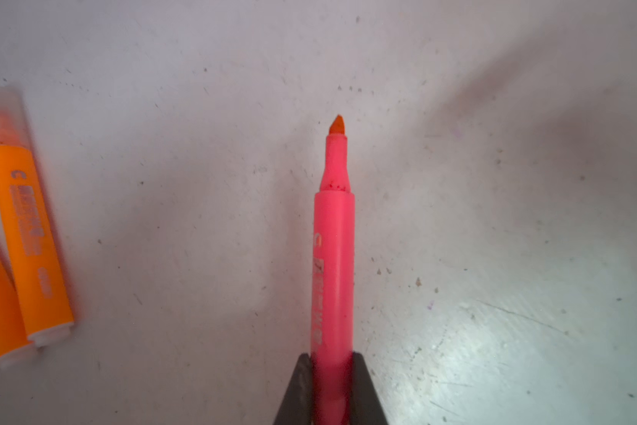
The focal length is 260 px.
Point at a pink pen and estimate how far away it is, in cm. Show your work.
Position in the image: (331, 331)
Endpoints: (312, 286), (353, 287)
Span in pixels = √((353 - 312)² + (287 - 286)²) = 41 px
True span ≈ 1.4 cm
Depth = focal length · true span / span in pixels = 260 · 1.4 / 41 = 8.9 cm
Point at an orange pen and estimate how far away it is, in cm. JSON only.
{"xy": [31, 245], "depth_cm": 12.7}
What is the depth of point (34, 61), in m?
0.153
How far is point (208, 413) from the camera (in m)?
0.124
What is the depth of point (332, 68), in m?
0.147
